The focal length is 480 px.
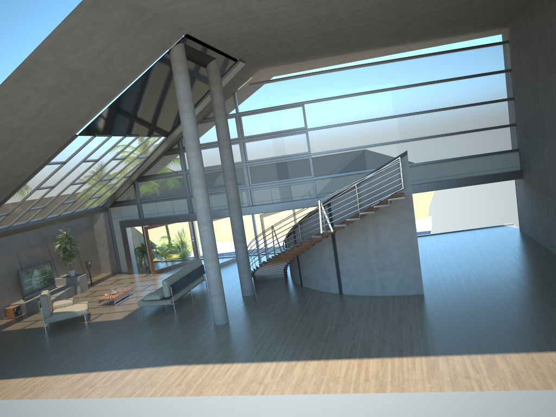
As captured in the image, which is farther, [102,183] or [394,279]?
[102,183]

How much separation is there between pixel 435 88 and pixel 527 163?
3.95 metres

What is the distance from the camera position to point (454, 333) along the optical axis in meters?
9.54

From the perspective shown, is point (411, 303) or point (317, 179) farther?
point (317, 179)

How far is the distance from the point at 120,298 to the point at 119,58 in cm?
844

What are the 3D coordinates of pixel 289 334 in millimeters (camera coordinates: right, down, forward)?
(249, 2815, 10784)

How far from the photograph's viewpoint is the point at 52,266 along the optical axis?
1837 centimetres

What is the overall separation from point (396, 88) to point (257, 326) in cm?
993

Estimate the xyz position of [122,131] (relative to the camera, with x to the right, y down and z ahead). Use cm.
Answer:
(-454, -224, 1404)

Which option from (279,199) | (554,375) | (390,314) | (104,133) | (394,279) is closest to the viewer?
(554,375)

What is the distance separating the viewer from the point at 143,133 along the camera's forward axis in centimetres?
1530

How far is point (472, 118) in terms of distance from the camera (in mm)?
16847

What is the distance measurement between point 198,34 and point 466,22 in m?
8.29

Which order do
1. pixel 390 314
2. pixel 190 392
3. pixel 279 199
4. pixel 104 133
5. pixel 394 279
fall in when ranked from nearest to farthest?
1. pixel 190 392
2. pixel 390 314
3. pixel 394 279
4. pixel 104 133
5. pixel 279 199

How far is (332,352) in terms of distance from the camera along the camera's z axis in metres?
9.47

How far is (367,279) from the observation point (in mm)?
12592

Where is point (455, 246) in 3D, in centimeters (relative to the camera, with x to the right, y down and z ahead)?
(618, 131, 1674)

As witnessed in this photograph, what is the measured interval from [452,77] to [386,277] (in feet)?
27.5

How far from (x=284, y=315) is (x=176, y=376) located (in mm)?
3475

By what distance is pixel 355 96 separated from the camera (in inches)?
671

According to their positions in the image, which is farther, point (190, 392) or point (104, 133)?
point (104, 133)

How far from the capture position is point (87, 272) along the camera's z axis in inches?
799

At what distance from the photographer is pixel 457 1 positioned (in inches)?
474
